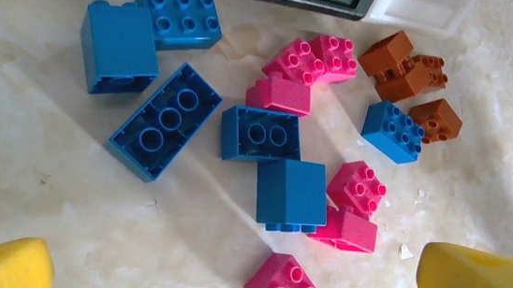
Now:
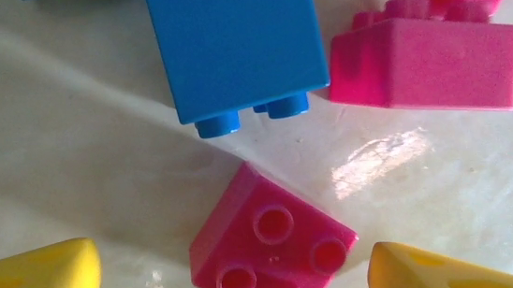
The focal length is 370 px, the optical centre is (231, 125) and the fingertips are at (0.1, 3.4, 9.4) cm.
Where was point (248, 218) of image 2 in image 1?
[288, 269]
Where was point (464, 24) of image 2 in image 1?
[363, 219]
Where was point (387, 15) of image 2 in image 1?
[340, 209]
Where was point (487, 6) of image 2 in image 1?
[368, 216]
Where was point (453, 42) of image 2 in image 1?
[360, 224]
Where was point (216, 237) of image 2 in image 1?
[272, 276]
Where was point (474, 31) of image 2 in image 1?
[365, 222]
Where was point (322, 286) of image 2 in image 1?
out of view
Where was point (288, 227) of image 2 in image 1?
[301, 277]
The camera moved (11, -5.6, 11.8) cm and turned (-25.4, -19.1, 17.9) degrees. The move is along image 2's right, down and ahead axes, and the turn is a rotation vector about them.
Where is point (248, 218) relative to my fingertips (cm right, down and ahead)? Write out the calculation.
Same point in image 1: (288, 269)
Lens distortion: small
Corrected for the turn = (288, 269) rotated by (25.4, 19.1, -17.9) degrees = (439, 60)
Parallax in x = 439 − 248 = 191 px
Pixels from centre = 439 − 231 = 208 px
Depth = (focal length × move right − pixels from centre × move ahead) / parallax = (370 × 11 − 208 × 11.8) / 191 = (4070 − 2454.4) / 191 = 1615.6 / 191 = 8.5 cm
Right of the camera = (x − centre x) × depth / focal length = (248 − 231) × 8.5 / 370 = 0.4 cm
Down from the camera = (y − centre y) × depth / focal length = (218 − 125) × 8.5 / 370 = 2.1 cm
Offset = (right, down, depth) − fingertips = (0.4, 2.1, 8.5) − (0.1, 3.4, 9.4) = (0.3, -1.3, -0.9) cm
Between the fingers? maybe
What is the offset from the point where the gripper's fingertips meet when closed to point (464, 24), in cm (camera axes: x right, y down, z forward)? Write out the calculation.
Same point in image 1: (363, 219)
Lens distortion: small
Corrected for the turn = (363, 219) rotated by (25.4, 19.1, -17.9) degrees = (532, -24)
Parallax in x = 532 − 464 = 68 px
Pixels from centre = 532 − 231 = 301 px
Depth = (focal length × move right − pixels from centre × move ahead) / parallax = (370 × 11 − 301 × 11.8) / 68 = (4070 − 3551.8) / 68 = 518.2 / 68 = 7.6 cm
Right of the camera = (x − centre x) × depth / focal length = (464 − 231) × 7.6 / 370 = 4.8 cm
Down from the camera = (y − centre y) × depth / focal length = (24 − 125) × 7.6 / 370 = -2.1 cm
Offset = (right, down, depth) − fingertips = (4.8, -2.1, 7.6) − (0.1, 3.4, 9.4) = (4.7, -5.5, -1.8) cm
Between the fingers? no
